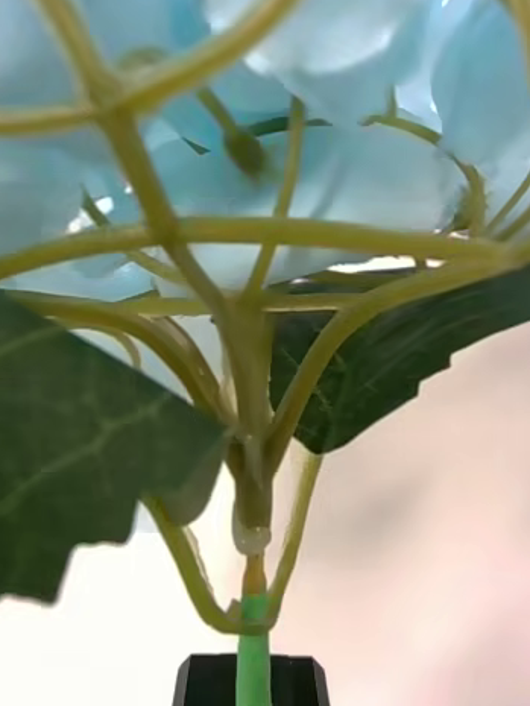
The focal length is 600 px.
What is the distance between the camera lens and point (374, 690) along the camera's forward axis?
198 mm

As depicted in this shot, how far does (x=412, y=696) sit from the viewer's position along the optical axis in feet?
0.642

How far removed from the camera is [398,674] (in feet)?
0.650

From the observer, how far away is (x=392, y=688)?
198mm
